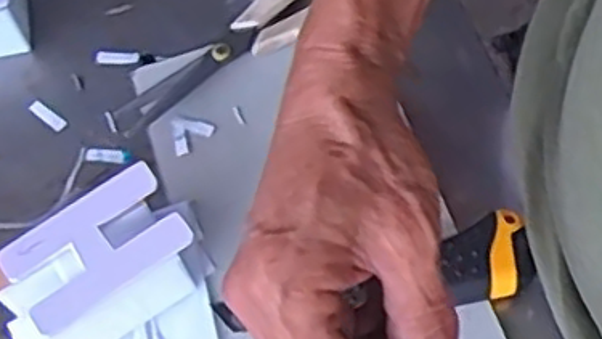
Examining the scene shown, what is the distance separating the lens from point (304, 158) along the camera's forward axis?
1.001 feet

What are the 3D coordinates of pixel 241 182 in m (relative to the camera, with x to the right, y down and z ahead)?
(-0.033, 0.007, 0.502)

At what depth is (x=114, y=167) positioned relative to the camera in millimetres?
512

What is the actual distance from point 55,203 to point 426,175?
0.259 m

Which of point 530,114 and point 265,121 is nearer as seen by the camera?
point 530,114

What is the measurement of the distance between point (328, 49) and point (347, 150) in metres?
0.041

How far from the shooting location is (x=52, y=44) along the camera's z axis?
55.2 cm

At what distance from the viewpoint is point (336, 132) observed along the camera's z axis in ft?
1.008

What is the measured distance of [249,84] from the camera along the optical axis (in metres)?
0.519

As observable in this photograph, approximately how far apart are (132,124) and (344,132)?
0.233 meters

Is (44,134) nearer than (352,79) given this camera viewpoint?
No

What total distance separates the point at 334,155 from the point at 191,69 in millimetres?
241

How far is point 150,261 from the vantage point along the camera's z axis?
43.3 centimetres

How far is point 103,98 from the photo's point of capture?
53.2 cm

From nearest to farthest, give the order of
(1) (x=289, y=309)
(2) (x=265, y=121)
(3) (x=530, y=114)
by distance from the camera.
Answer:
(1) (x=289, y=309)
(3) (x=530, y=114)
(2) (x=265, y=121)

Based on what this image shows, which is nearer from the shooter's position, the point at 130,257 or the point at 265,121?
the point at 130,257

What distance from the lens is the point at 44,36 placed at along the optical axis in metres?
0.556

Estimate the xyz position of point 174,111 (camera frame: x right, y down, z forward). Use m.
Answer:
(-0.071, -0.033, 0.513)

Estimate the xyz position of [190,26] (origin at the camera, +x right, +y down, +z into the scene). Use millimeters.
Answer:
(-67, -86, 548)

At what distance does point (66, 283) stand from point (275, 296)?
0.587ft

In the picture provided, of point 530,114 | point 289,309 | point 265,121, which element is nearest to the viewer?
point 289,309

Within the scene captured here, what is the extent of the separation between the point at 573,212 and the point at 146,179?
0.726 ft

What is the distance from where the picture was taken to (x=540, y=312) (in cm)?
45.6
